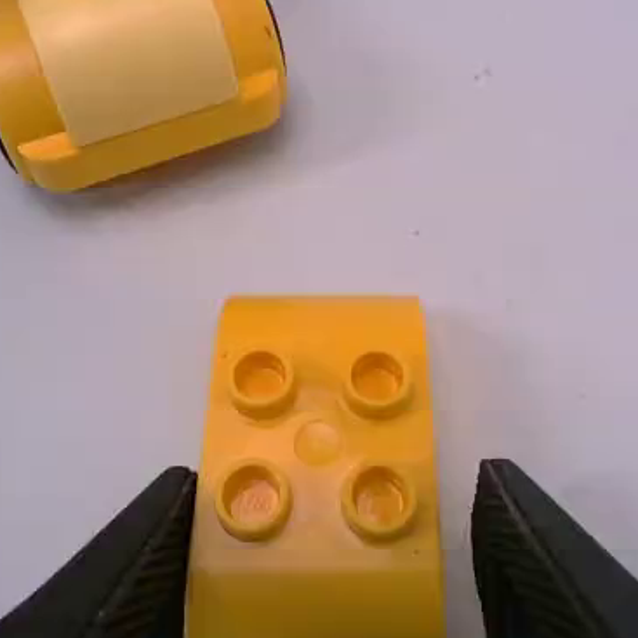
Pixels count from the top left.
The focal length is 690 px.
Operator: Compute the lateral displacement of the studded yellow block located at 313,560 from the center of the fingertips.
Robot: left: 4 millimetres
